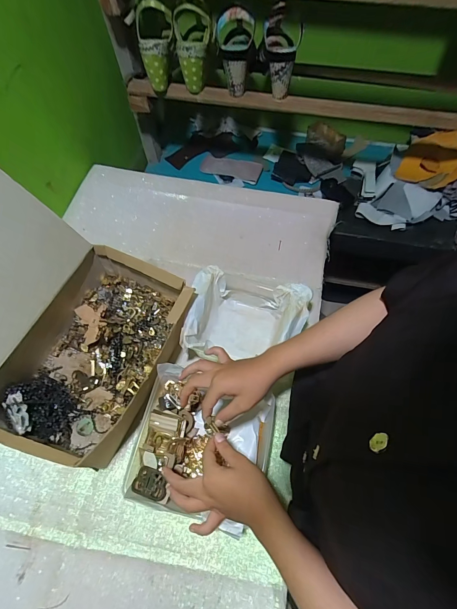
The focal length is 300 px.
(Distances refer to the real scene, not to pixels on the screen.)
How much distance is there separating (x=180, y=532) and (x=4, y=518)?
0.269 meters

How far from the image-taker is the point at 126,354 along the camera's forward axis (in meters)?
0.537

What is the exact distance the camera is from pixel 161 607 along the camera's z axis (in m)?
0.379

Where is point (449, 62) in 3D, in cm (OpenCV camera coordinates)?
(58.0, -62.0, 85.8)

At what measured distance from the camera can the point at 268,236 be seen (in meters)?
0.711

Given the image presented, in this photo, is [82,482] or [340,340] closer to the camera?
[340,340]

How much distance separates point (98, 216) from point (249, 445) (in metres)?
0.592

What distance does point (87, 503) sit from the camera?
1.464 feet

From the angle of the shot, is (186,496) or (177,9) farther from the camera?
(177,9)

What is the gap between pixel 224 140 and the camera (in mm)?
1071

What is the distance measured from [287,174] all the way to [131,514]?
94.5 centimetres

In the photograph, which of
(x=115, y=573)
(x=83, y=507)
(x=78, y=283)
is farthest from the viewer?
(x=78, y=283)

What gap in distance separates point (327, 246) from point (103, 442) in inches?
23.43

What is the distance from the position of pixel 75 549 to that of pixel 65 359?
0.991ft

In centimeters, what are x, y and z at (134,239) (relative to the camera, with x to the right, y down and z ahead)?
(-20.6, -13.6, 70.3)

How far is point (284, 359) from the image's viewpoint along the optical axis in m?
0.397

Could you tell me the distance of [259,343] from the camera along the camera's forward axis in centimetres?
57.3

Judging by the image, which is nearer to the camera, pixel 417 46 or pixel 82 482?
pixel 82 482

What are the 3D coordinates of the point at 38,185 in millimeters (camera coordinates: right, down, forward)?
(-385, -233, 666)

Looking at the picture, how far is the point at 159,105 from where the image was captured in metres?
1.069

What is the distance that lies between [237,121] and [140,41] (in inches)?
18.58

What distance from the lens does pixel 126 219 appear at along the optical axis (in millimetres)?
736

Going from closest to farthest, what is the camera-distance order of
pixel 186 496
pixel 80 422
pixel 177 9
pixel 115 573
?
1. pixel 186 496
2. pixel 115 573
3. pixel 80 422
4. pixel 177 9
